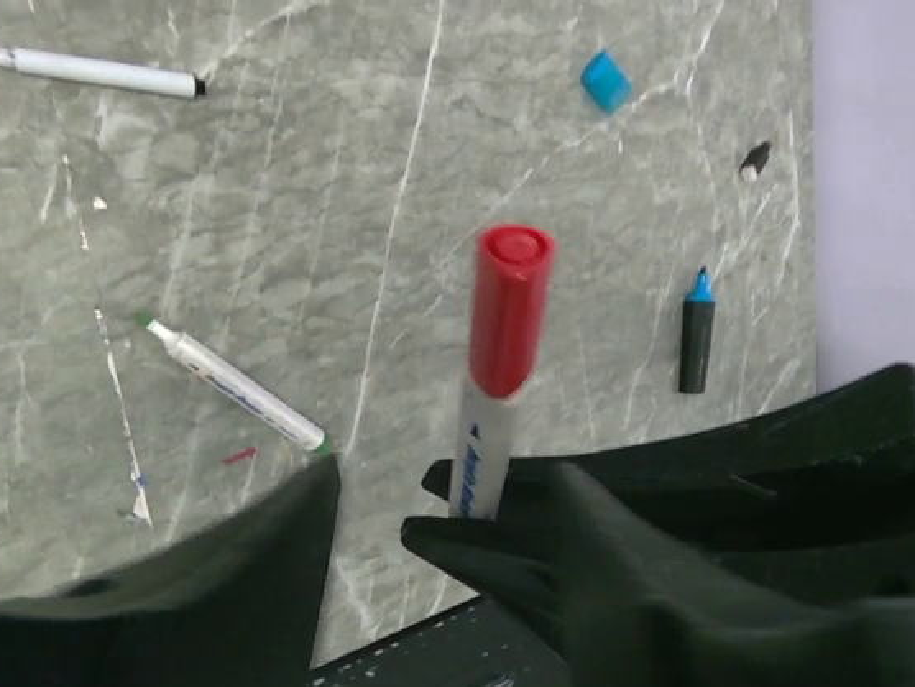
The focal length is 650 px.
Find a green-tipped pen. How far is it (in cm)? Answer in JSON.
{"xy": [237, 387], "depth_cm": 31.5}
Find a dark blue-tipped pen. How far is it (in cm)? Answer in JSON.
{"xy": [697, 329], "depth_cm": 49.9}
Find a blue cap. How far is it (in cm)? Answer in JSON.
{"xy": [606, 79], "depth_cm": 42.1}
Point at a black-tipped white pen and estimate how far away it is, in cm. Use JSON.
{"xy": [89, 69], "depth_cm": 26.6}
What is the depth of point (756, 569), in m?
0.126
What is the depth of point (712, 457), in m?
0.148
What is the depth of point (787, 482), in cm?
13.8
